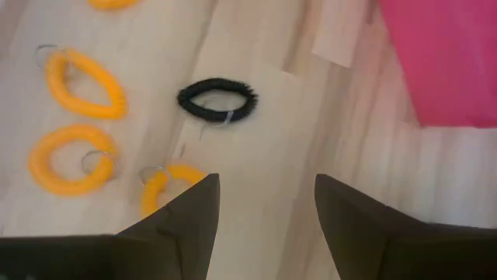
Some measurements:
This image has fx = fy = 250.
[request] Up or down in my own frame, to aim at the black keychain at pixel 217,101? Answer in JSON.
[reply] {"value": "up"}
[request] Is the gripper pointing at the orange keychain at pixel 165,187 tightly enough, meaning within 2 inches? Answer in JSON.
[reply] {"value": false}
[request] Does the black keychain at pixel 217,101 appear on the left or right relative to the tool tip? Answer in JSON.
[reply] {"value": "left"}
[request] How far does the hand have to reach forward to get level with the orange keychain at pixel 165,187, in inches? Answer in JSON.
[reply] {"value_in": 2.8}
[request] Forward gap along the approach axis between gripper tips and the black keychain at pixel 217,101, in inches? Answer in JSON.
[reply] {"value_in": 4.3}
